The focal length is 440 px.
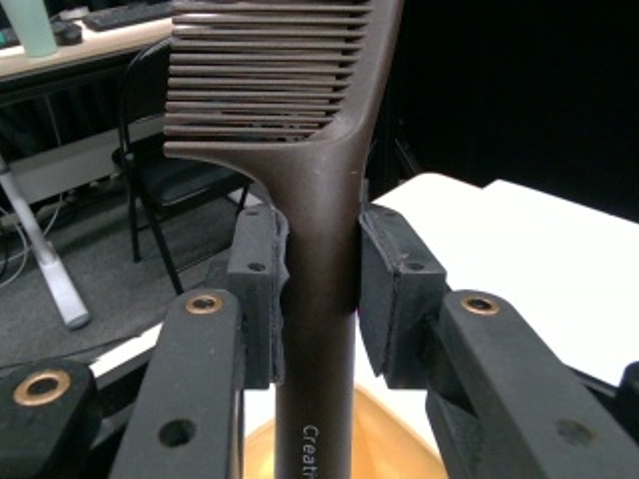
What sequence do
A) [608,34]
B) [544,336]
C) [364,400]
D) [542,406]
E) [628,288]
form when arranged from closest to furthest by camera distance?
[542,406] < [364,400] < [544,336] < [628,288] < [608,34]

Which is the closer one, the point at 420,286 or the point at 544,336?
the point at 420,286

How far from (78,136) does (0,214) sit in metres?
0.398

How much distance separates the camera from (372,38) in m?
0.098

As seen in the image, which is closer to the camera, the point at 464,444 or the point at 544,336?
the point at 464,444

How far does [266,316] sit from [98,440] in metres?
0.033

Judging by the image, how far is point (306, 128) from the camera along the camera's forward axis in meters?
0.100

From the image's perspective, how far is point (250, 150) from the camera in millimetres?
98

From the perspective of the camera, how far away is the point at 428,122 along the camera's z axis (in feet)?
4.613

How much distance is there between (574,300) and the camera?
1.265 ft

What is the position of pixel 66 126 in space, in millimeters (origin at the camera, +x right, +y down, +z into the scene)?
(-947, -423, 1550)

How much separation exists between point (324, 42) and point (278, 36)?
1.1 centimetres

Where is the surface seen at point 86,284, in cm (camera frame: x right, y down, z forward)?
(-78.7, 15.2, 140.7)

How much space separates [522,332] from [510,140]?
1.256 meters

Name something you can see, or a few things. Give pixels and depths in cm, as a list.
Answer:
- dark brown comb (318, 248): 10.0 cm

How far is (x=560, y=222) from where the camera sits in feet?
1.577

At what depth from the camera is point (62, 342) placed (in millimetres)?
1210

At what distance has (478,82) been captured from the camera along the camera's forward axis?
1212 millimetres
